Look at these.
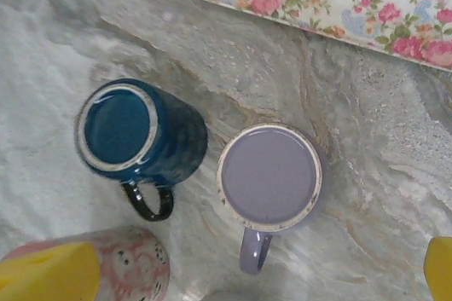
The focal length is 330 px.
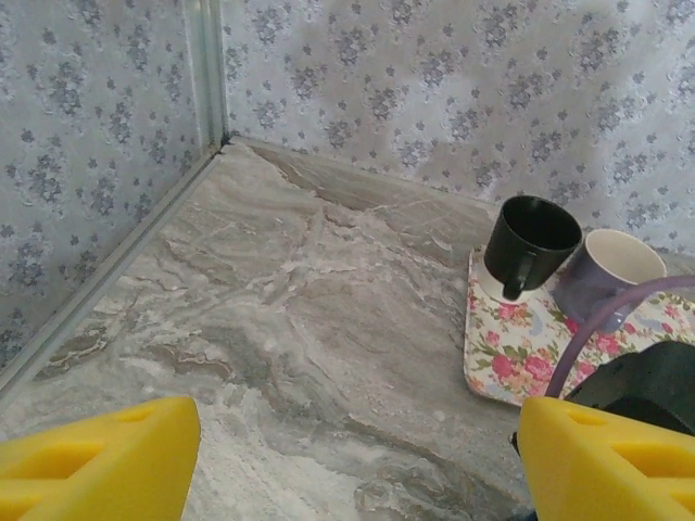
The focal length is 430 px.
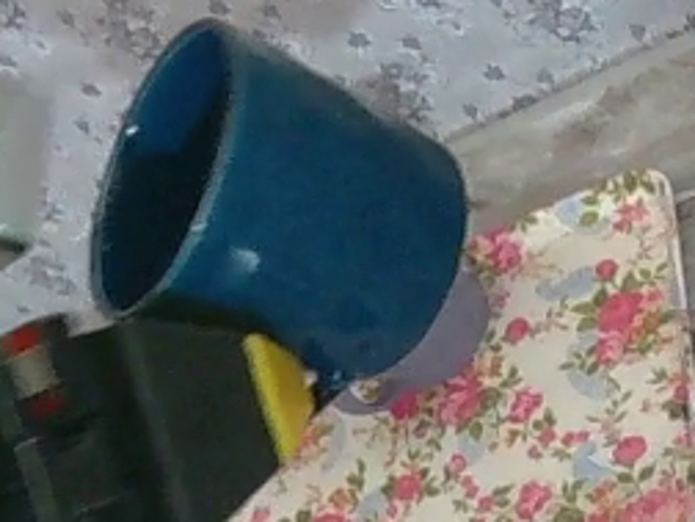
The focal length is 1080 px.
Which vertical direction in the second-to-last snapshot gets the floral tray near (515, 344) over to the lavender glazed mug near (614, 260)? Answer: up
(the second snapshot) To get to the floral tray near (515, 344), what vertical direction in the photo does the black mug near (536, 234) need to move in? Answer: down
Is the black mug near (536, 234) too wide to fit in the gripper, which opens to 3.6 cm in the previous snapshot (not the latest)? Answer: Yes
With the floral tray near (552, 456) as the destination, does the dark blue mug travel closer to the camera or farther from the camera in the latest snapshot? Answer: farther
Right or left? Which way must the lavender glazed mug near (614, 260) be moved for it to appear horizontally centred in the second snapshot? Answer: left
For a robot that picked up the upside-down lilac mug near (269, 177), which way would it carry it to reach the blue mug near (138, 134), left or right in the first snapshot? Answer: left
